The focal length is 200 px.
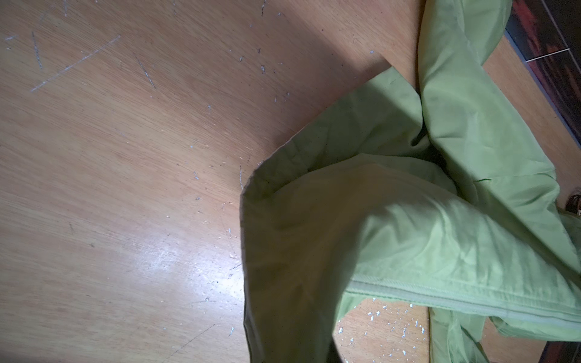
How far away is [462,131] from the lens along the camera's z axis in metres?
0.28

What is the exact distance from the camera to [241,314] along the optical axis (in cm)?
25.4

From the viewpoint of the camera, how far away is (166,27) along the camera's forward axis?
7.88 inches

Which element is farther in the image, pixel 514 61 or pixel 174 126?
pixel 514 61

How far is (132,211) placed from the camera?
206mm

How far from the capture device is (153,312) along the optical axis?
0.22 m

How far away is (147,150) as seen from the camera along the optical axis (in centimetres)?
20.5

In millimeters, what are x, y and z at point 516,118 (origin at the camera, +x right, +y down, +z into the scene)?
(282, -82, 264)

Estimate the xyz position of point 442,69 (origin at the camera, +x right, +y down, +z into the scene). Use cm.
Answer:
(18.5, -14.1, 26.4)

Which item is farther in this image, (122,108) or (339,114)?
(339,114)

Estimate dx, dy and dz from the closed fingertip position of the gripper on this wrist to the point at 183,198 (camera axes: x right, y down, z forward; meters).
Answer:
(-0.125, -0.037, 0.126)

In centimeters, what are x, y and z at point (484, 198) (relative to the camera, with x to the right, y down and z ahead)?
(29.1, 1.9, 32.1)

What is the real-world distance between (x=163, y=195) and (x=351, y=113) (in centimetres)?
23.4

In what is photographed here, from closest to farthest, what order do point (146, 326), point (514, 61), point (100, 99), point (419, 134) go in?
point (100, 99) < point (146, 326) < point (419, 134) < point (514, 61)

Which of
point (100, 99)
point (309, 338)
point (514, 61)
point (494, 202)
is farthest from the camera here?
point (514, 61)

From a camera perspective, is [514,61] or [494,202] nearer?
[494,202]

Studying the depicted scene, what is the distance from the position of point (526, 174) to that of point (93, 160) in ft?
1.76

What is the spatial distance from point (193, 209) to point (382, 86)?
27.4 centimetres

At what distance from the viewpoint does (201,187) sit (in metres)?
0.23

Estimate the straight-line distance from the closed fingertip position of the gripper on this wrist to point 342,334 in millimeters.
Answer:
275

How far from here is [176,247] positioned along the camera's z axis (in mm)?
223

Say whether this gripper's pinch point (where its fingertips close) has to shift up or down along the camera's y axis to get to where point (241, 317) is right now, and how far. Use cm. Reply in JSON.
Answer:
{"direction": "down", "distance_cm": 10.3}

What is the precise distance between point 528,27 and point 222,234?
1.990 feet

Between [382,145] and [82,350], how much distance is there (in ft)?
1.30

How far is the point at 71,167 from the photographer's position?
0.19 metres

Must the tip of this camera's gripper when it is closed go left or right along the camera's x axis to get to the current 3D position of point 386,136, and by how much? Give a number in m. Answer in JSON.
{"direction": "right", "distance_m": 0.120}
